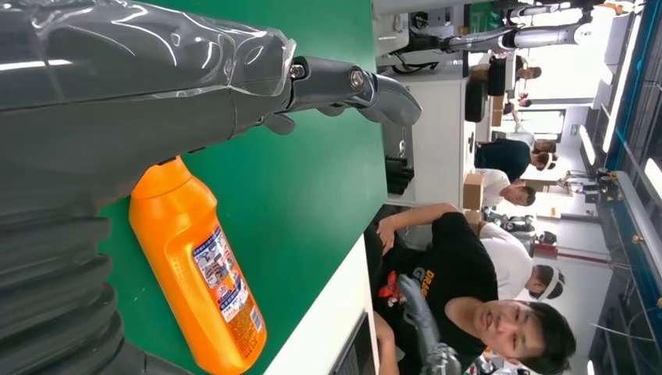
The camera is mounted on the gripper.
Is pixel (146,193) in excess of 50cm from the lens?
no
